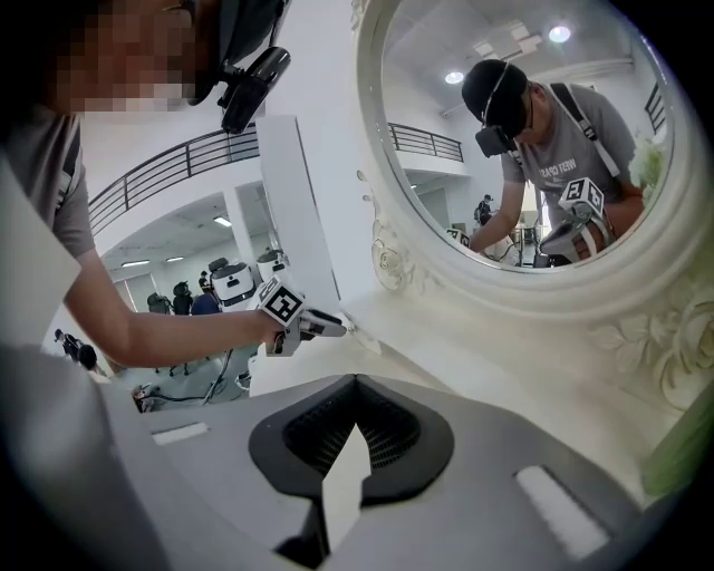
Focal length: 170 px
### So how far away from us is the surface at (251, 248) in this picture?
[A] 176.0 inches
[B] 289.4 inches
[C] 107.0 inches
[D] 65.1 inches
[C] 107.0 inches

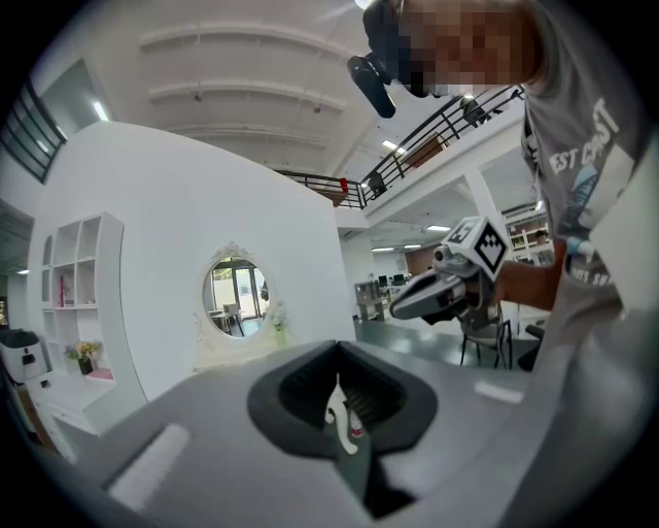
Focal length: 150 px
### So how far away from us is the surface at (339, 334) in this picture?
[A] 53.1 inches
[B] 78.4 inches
[A] 53.1 inches

